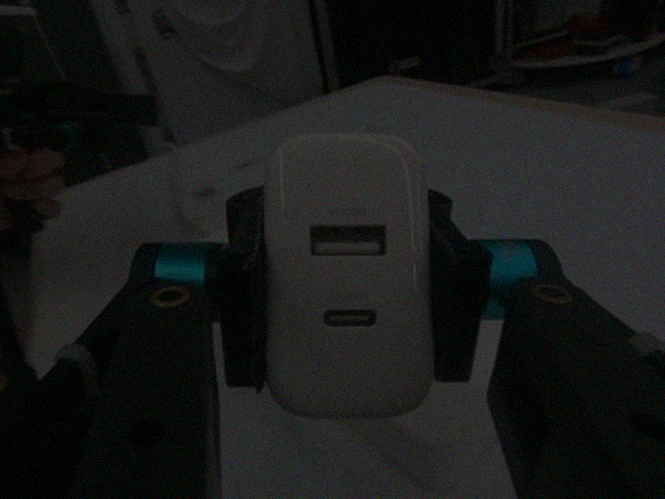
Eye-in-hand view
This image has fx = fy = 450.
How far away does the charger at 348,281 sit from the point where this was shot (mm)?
93 millimetres.
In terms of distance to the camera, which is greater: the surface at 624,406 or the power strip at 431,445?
The power strip at 431,445.
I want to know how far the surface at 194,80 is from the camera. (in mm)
1717 millimetres.
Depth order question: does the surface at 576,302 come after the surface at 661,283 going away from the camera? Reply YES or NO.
NO.
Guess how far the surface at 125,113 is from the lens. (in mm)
338 millimetres.
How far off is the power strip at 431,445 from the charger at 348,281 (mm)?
97 millimetres.
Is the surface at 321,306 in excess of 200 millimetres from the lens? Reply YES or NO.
NO.
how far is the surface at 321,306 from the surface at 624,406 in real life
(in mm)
53 millimetres.
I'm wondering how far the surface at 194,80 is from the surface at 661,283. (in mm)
1767 millimetres.
